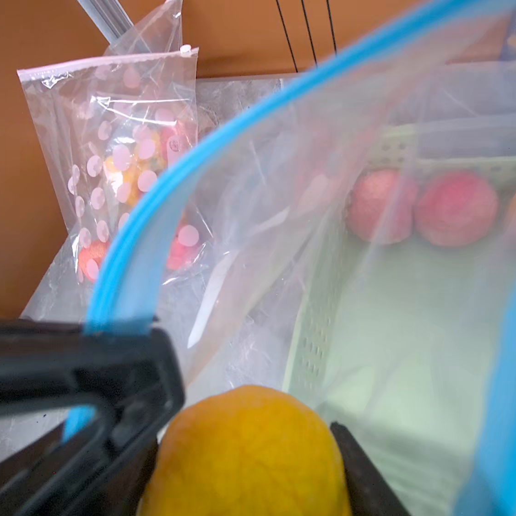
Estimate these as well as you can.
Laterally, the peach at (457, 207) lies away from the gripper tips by 6.8 inches to the right.
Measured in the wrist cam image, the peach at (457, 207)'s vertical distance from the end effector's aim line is 0.7 inches up.
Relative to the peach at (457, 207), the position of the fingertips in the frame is lower.
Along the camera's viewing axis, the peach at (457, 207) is 10.0 inches out.
